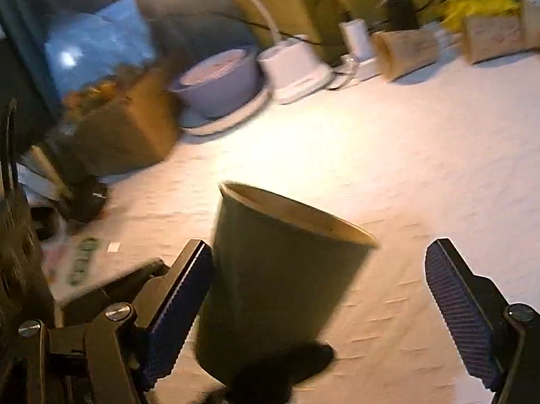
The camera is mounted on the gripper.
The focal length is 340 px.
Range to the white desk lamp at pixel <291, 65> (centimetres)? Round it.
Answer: About 56 centimetres
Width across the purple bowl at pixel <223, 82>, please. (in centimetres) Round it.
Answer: About 14 centimetres
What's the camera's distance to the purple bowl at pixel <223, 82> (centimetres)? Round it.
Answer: About 51 centimetres
